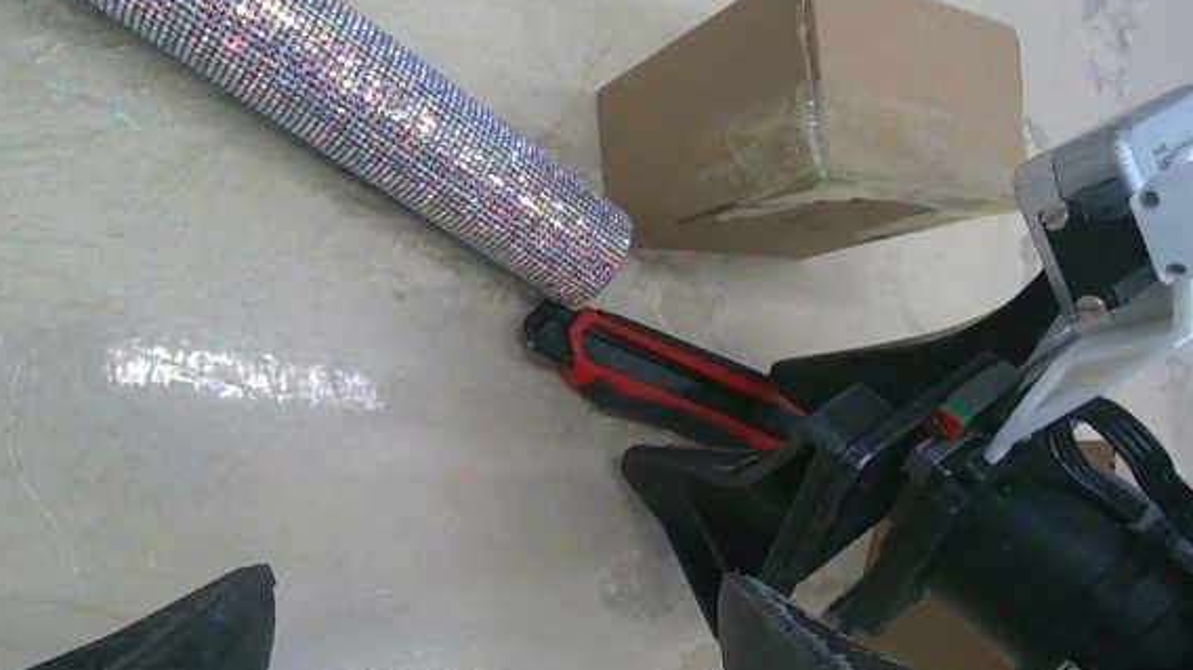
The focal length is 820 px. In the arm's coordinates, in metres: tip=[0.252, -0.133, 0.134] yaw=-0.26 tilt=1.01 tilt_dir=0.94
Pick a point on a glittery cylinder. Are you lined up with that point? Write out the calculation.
Glittery cylinder: at (229, 9)
Spot straight below the gripper: (308, 558)
Error right in the picture ≈ -0.037 m
Error up in the picture ≈ 0.142 m
Picture right, in the arm's axes = (cos(yaw), sin(yaw)) = (cos(-0.26), sin(-0.26)) = (0.966, -0.257)
Picture up, in the arm's axes = (-sin(yaw), cos(yaw)) = (0.257, 0.966)
Move = error right * picture right + error up * picture up = -0.037 * (0.966, -0.257) + 0.142 * (0.257, 0.966) = (0.001, 0.147) m
New position = tip + move = (0.252, -0.133) + (0.001, 0.147) = (0.253, 0.014) m
Length of the move = sqrt(0.001^2 + 0.147^2) = 0.147 m
Lined up (within 0.02 m)? 0.147 >= 0.02, so no
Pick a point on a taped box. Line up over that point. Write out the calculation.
Taped box: at (843, 112)
Spot straight below the gripper: (308, 558)
Error right in the picture ≈ 0.121 m
Error up in the picture ≈ 0.130 m
Picture right, in the arm's axes = (cos(yaw), sin(yaw)) = (cos(-0.26), sin(-0.26)) = (0.966, -0.257)
Picture up, in the arm's axes = (-sin(yaw), cos(yaw)) = (0.257, 0.966)
Move = error right * picture right + error up * picture up = 0.121 * (0.966, -0.257) + 0.130 * (0.257, 0.966) = (0.150, 0.094) m
New position = tip + move = (0.252, -0.133) + (0.150, 0.094) = (0.402, -0.039) m
Length of the move = sqrt(0.150^2 + 0.094^2) = 0.177 m
Lined up to begin with (within 0.02 m)? 0.177 >= 0.02, so no
